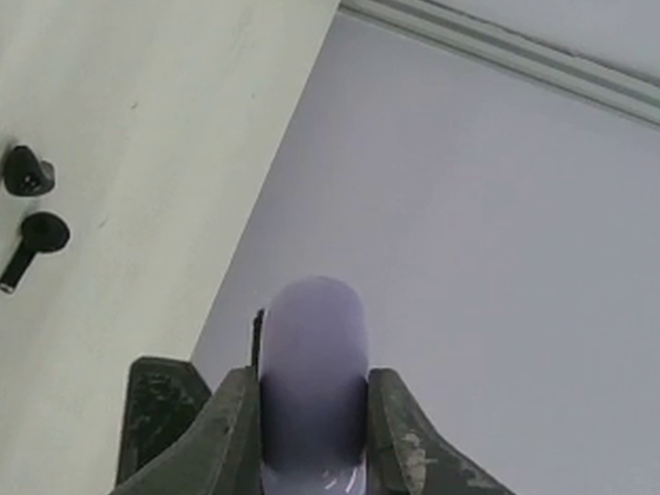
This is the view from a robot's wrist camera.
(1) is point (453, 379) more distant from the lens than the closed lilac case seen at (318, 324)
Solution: Yes.
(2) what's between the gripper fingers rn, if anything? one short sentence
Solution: The gripper is holding a smooth, rounded lilac object that looks like a small case.
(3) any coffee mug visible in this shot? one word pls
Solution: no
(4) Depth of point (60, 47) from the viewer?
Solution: 27cm.
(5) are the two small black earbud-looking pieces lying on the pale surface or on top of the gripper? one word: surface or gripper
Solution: surface
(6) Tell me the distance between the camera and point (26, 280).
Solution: 32cm.
